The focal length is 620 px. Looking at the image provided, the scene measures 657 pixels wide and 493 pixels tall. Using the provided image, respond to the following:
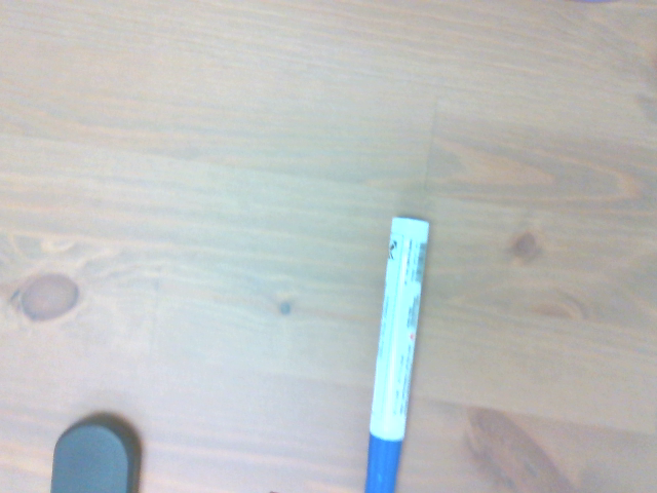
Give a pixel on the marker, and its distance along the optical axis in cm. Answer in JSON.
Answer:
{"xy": [397, 354], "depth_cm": 27.4}

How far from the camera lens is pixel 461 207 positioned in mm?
285

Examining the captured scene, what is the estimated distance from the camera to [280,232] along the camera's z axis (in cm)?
28.9

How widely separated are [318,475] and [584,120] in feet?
0.664

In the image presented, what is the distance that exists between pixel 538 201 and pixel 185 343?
17.5 cm

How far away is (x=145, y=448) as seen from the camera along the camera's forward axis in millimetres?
295

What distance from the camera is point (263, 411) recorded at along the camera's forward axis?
0.957 feet

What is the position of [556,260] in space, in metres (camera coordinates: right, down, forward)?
(0.103, 0.009, 0.285)

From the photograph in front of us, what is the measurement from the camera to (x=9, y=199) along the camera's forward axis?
294 mm

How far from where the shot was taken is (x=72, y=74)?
0.292 m

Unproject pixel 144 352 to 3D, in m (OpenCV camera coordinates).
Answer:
(-0.087, 0.053, 0.293)

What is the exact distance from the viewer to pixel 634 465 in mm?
284

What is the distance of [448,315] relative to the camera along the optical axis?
287mm

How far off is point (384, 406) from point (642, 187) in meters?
0.152

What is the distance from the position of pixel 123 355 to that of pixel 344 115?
0.152m
